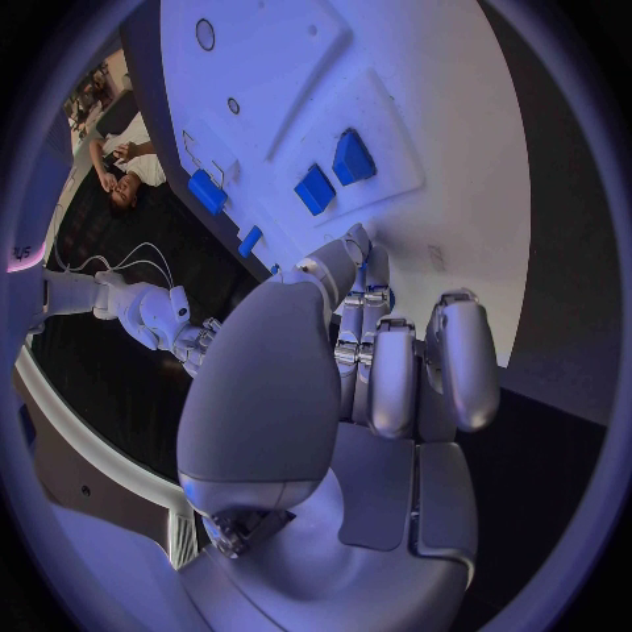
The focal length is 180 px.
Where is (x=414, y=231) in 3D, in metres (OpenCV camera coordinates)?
(0.064, -0.046, 0.106)

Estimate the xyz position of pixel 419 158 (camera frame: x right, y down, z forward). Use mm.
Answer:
(51, -64, 69)

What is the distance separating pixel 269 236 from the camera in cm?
23.0

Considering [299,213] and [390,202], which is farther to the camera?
[299,213]

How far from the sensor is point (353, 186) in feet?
0.332

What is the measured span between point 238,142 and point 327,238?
0.389 ft

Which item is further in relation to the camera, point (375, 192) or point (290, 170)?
point (290, 170)

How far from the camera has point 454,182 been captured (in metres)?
0.066

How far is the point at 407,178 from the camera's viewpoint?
7.7cm

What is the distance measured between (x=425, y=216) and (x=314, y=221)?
0.097 meters

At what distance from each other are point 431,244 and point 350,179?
0.219ft

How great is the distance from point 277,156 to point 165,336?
36.4 centimetres

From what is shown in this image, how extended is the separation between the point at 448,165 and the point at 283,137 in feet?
0.356

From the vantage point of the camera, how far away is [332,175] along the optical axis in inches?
4.07

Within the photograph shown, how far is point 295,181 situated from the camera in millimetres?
125

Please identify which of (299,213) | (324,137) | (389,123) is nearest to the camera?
(389,123)

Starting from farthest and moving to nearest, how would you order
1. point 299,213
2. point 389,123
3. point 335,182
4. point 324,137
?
point 299,213, point 335,182, point 324,137, point 389,123

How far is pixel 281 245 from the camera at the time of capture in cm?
23.8

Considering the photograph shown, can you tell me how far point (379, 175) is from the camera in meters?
0.085

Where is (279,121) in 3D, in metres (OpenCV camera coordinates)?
(-0.026, -0.104, 0.091)

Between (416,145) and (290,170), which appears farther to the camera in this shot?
(290,170)

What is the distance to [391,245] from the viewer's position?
0.424ft
